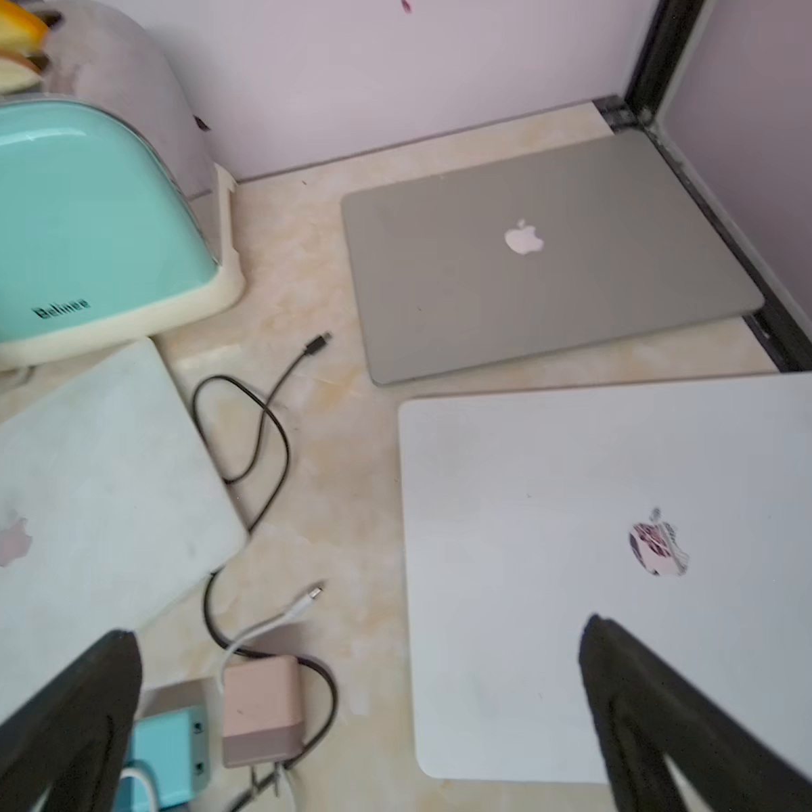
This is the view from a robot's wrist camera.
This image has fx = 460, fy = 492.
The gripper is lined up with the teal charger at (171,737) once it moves 10.8 cm left and 19.2 cm down.
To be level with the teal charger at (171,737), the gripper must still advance 8.7 cm.
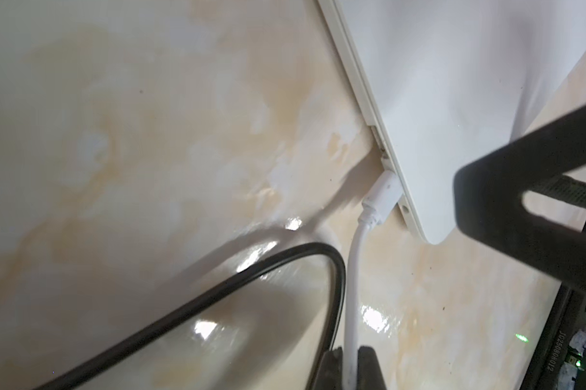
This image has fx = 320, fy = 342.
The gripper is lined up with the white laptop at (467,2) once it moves 5.0 cm right and 9.2 cm up.
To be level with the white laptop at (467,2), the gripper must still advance 8.4 cm.
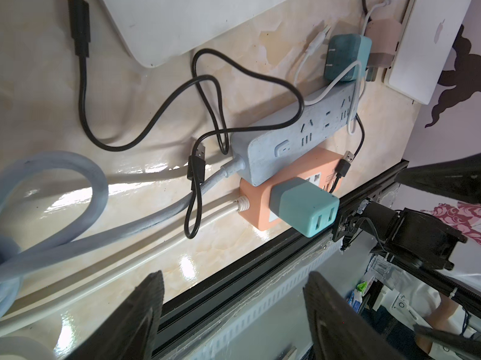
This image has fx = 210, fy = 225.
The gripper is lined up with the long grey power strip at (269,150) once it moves 3.3 cm right and 2.4 cm up.
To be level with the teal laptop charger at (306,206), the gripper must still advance 7.5 cm.
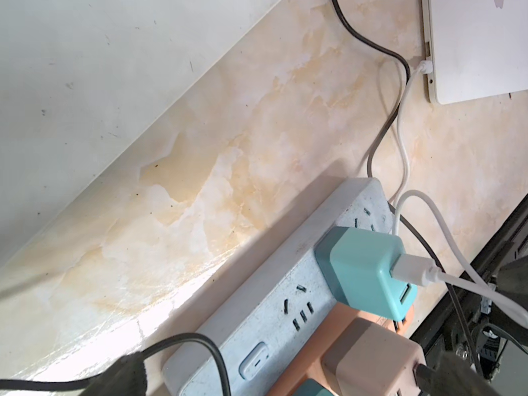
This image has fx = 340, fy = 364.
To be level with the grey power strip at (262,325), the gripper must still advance 6.5 cm.
